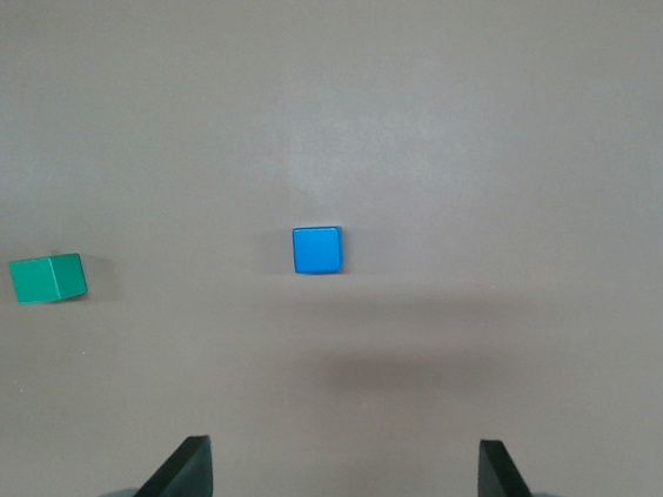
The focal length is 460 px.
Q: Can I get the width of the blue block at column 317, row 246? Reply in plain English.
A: It measures about 5.5 centimeters.
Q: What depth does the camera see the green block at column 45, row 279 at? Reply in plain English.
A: About 51.0 centimeters from the camera.
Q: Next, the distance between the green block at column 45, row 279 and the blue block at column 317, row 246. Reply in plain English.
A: I'd say 31.3 centimeters.
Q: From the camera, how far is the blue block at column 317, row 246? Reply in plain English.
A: Looks like 50.3 centimeters.
